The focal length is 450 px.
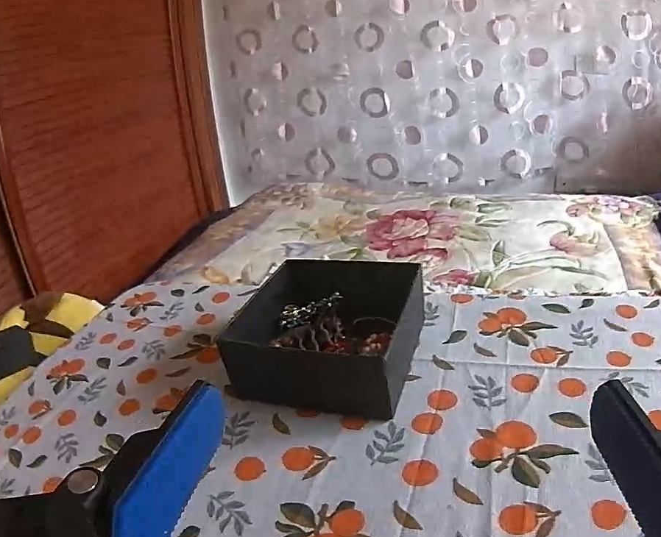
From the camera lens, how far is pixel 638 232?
40.59 inches

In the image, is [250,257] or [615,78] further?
[615,78]

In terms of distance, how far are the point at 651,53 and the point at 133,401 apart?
2250 mm

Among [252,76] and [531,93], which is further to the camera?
[252,76]

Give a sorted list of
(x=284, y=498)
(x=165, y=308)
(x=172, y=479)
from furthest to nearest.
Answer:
1. (x=165, y=308)
2. (x=284, y=498)
3. (x=172, y=479)

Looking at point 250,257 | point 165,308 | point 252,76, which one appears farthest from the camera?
point 252,76

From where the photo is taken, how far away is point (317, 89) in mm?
2155

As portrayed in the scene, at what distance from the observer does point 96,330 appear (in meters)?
0.47

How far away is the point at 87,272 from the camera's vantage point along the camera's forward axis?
1025mm

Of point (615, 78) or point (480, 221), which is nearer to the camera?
point (480, 221)

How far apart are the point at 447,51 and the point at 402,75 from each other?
0.24m

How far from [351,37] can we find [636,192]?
5.216 ft

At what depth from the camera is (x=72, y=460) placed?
29.3 centimetres

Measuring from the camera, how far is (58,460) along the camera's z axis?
29.3 cm

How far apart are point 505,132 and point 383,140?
59.6 centimetres

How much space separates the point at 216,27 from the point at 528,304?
7.730ft

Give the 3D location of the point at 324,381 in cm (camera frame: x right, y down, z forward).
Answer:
(-0.5, 7.5, 29.6)

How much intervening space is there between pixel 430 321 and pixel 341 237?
899mm

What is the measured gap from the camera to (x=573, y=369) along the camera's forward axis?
30.2 centimetres

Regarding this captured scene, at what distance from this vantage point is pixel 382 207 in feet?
4.71

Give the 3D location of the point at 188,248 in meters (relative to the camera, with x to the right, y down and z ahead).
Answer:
(-0.393, -0.054, 1.210)

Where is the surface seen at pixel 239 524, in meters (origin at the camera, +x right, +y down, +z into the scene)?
(-0.060, 0.151, 0.237)

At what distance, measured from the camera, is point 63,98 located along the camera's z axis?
89.8 cm
